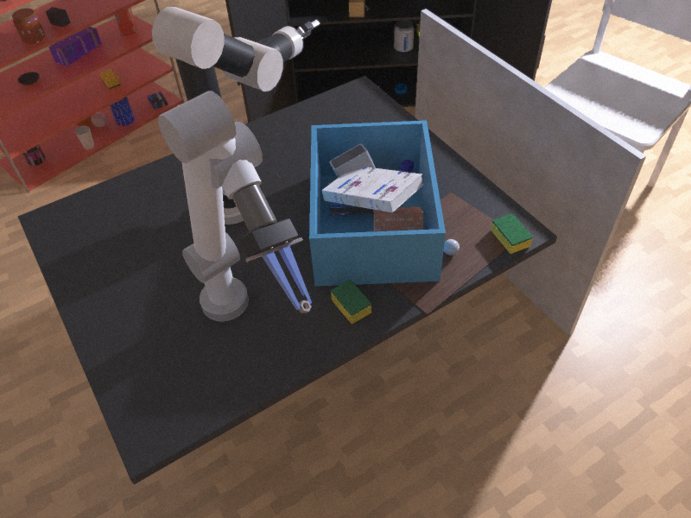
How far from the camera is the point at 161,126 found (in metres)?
1.02

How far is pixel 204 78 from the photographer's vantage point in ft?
4.54

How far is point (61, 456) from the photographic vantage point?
195.5 centimetres

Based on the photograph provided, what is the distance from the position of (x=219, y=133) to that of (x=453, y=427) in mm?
1304

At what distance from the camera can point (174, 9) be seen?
1322mm

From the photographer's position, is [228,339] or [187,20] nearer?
[187,20]

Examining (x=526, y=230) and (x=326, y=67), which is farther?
(x=326, y=67)

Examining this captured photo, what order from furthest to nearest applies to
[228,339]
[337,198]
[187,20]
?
1. [337,198]
2. [228,339]
3. [187,20]

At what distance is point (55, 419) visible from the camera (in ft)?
6.68

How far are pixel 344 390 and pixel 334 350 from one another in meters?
0.68

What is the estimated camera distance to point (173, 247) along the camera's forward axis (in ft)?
5.40

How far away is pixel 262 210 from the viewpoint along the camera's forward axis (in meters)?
1.09

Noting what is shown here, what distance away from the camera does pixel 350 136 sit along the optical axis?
1.69 metres

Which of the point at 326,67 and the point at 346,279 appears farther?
the point at 326,67

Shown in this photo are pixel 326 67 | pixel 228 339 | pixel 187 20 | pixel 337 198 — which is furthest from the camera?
pixel 326 67

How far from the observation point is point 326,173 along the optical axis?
1784 millimetres

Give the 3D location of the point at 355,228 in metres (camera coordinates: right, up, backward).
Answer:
(0.026, 0.079, -1.658)

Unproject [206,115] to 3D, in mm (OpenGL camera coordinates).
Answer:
(-216, 224, -1001)

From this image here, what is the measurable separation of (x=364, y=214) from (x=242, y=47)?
518mm

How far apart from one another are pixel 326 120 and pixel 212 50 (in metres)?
0.66

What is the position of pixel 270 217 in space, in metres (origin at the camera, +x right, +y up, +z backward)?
(-0.128, 0.070, -1.097)

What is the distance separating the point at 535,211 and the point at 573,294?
293 millimetres

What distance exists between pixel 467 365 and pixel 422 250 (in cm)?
78.6
